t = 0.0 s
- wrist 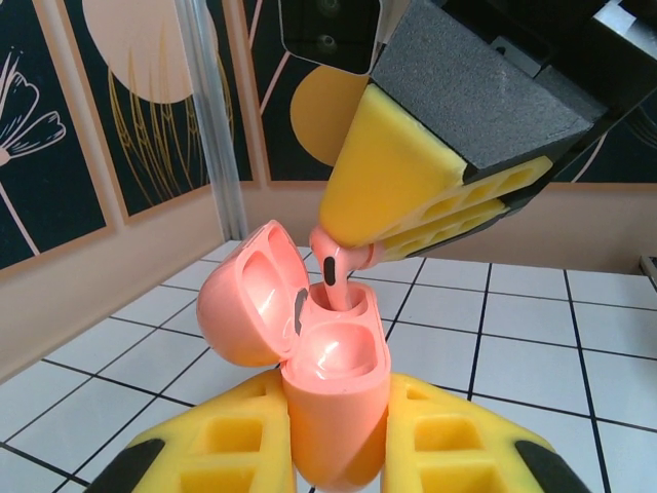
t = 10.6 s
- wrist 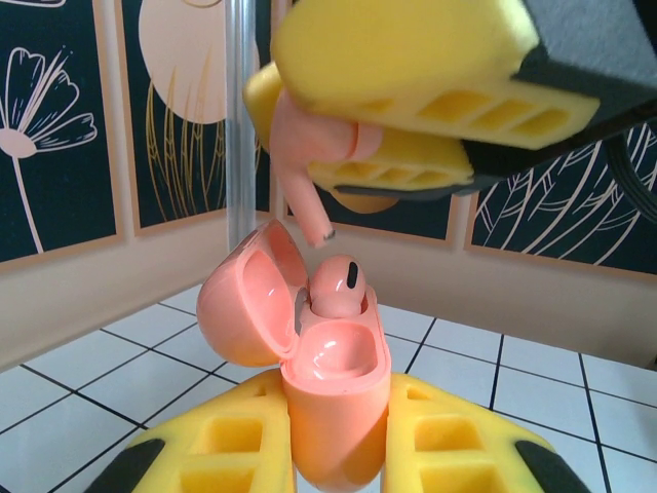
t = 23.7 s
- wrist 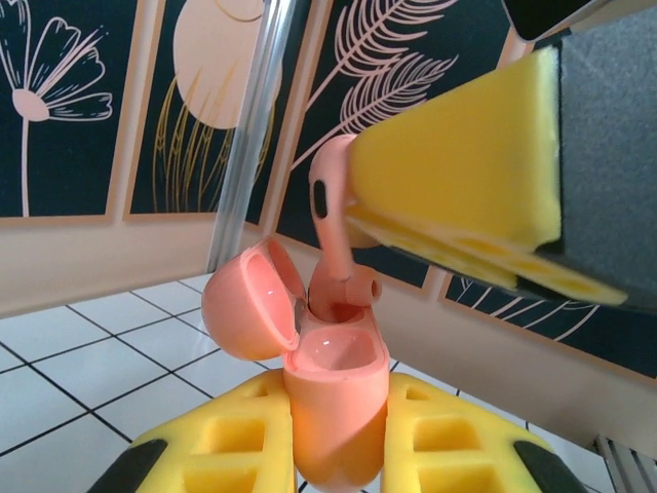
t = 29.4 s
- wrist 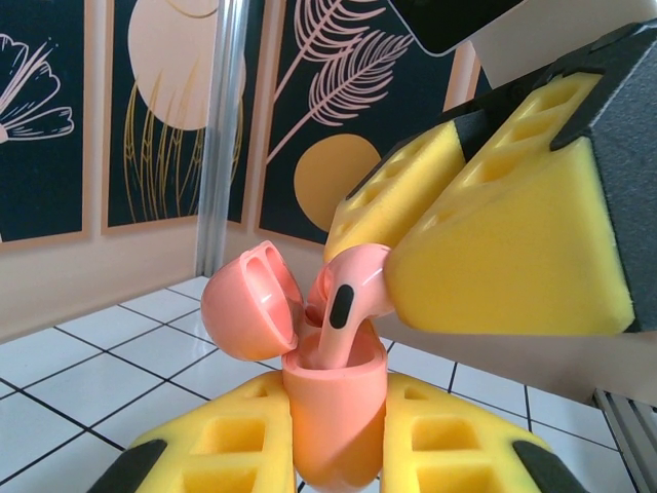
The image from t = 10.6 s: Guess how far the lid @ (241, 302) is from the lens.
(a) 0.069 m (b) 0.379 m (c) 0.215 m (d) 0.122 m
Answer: a
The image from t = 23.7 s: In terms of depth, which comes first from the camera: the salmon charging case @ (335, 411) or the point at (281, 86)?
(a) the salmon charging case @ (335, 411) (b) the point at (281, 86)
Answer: a
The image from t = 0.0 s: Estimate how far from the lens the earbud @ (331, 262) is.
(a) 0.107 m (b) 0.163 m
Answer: a
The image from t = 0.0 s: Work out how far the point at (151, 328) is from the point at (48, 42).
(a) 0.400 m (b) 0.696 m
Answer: a
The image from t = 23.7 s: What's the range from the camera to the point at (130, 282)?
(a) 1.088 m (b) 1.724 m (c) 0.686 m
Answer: c
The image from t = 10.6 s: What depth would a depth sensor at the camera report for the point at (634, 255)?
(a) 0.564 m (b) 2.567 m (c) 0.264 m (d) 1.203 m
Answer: a
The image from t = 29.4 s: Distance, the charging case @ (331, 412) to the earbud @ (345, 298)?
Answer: 0.021 m
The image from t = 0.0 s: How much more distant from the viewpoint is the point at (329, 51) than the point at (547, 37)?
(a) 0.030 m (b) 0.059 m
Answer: b
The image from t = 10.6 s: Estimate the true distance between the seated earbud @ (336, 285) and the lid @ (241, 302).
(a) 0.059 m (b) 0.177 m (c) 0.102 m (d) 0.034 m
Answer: d
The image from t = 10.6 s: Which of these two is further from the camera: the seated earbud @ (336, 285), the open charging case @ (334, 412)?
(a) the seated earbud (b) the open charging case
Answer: a
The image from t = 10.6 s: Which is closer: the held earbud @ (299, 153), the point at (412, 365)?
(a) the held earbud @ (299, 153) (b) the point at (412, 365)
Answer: a
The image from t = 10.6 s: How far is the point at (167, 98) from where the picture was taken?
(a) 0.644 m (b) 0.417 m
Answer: a
